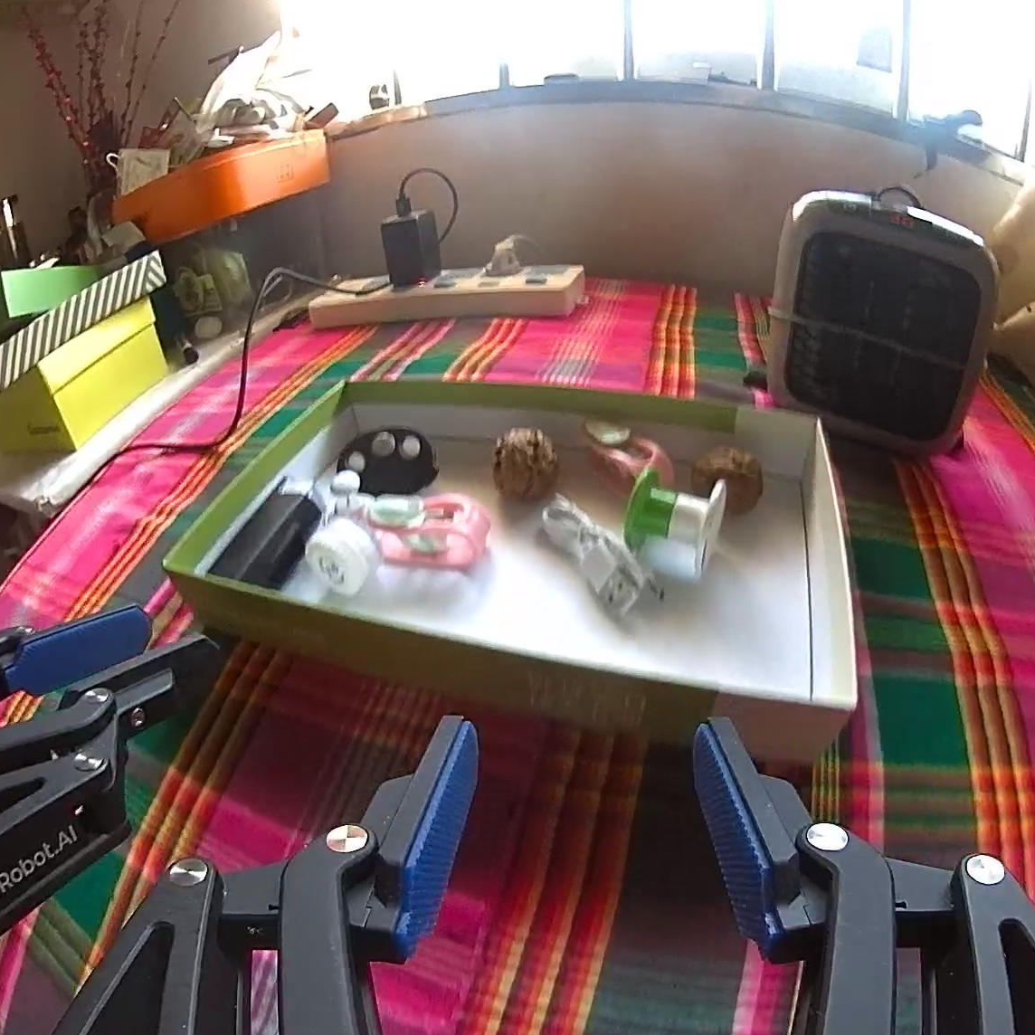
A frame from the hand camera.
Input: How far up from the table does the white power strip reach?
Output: The white power strip rises 2.8cm from the table.
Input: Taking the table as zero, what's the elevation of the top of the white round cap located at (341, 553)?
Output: Measured up from the table, the highest point of the white round cap located at (341, 553) is at 2.9cm.
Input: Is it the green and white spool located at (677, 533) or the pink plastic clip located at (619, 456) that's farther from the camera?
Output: Of the green and white spool located at (677, 533) and the pink plastic clip located at (619, 456), the one sitting further away is the pink plastic clip.
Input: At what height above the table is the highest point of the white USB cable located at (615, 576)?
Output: Measured up from the table, the highest point of the white USB cable located at (615, 576) is at 1.7cm.
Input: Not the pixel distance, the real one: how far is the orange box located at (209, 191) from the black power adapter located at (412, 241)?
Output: Measured in 3D, the distance from the orange box located at (209, 191) to the black power adapter located at (412, 241) is 25.5cm.
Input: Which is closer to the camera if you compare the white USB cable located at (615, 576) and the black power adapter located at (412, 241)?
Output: Checking the white USB cable located at (615, 576) against the black power adapter located at (412, 241), the one with less depth is the white USB cable.
